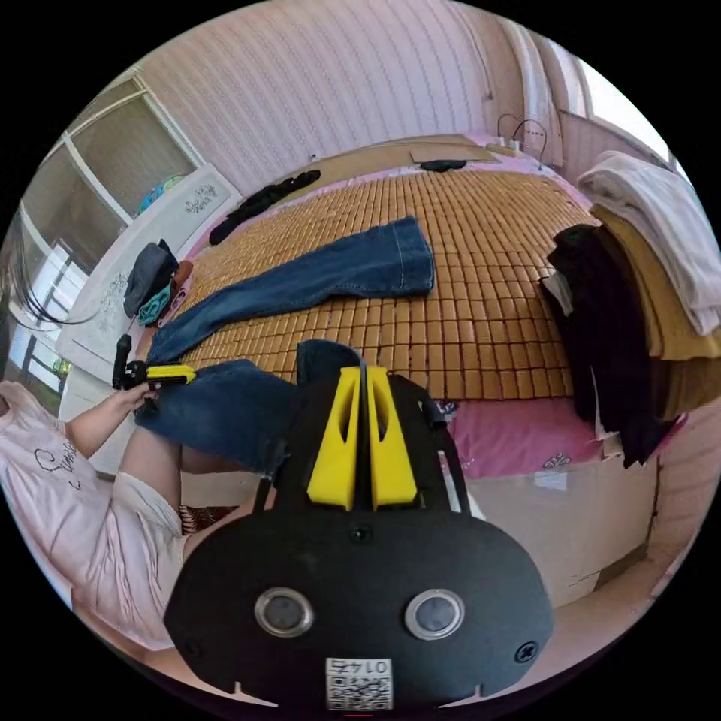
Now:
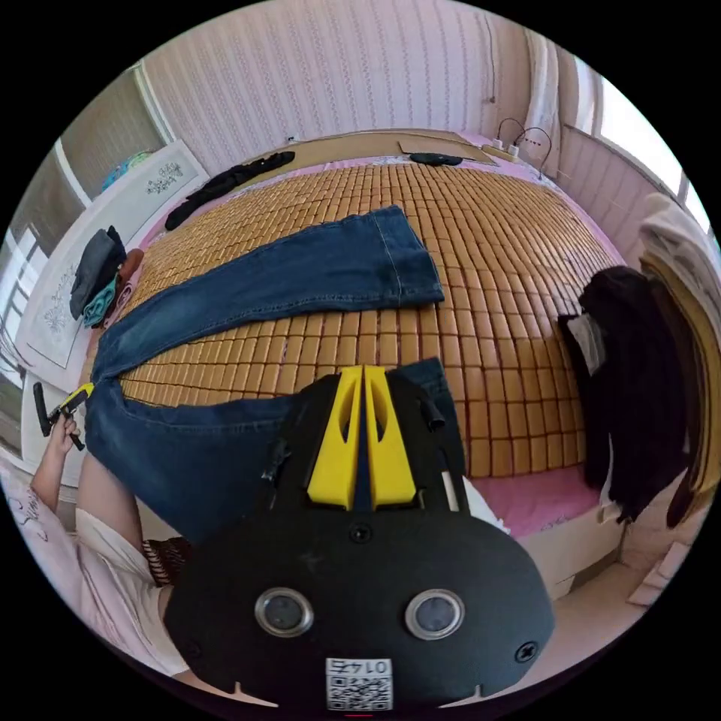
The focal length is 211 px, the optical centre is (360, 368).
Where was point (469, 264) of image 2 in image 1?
[465, 249]
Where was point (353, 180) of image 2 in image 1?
[373, 193]
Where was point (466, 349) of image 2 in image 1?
[460, 308]
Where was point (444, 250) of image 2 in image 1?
[446, 241]
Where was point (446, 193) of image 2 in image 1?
[450, 195]
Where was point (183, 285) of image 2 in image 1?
[239, 285]
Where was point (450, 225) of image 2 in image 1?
[451, 222]
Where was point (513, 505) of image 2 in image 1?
[504, 429]
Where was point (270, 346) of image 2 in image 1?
[317, 319]
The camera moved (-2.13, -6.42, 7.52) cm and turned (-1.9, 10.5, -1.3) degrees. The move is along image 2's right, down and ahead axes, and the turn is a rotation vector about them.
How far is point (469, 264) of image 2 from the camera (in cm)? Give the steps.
In image 1: (465, 249)
Lens distortion: too large to triangulate
Estimated depth: about 23.1 cm
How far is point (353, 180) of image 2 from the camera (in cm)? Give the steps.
In image 1: (373, 193)
Lens distortion: too large to triangulate
Estimated depth: about 38.6 cm
